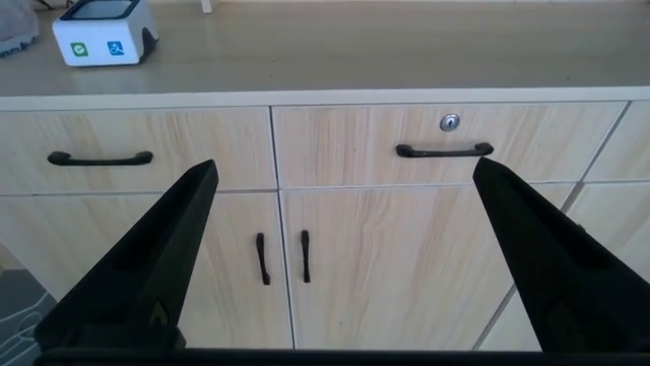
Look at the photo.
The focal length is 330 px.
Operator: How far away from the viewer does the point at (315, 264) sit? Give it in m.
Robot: 0.62 m.
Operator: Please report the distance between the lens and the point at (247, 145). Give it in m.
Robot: 0.44 m.
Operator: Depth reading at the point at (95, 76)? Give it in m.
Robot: 0.42 m.
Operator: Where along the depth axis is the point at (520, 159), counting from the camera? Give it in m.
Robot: 0.49 m.
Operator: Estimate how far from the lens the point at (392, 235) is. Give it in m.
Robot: 0.58 m.
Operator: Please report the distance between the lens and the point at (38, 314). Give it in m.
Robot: 1.16 m.
